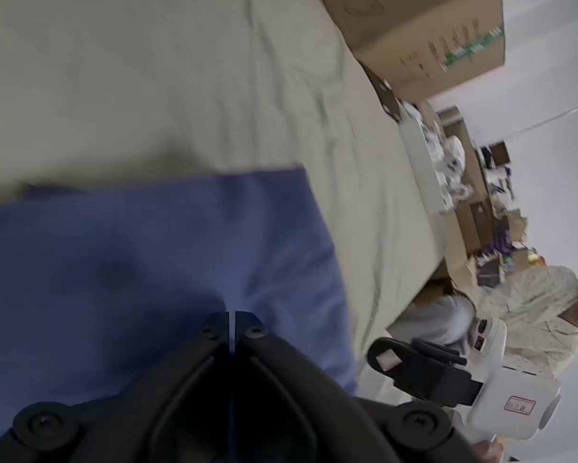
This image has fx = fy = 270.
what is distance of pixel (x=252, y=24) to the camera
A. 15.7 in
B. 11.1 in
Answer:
B
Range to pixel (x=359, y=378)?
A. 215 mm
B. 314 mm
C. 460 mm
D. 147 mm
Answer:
B
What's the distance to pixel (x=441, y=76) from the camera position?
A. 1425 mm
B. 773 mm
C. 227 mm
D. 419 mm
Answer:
B
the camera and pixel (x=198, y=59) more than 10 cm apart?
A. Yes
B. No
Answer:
A
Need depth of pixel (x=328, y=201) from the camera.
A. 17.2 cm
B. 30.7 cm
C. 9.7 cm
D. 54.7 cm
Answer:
B
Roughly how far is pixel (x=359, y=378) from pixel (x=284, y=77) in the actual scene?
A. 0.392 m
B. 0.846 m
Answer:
A
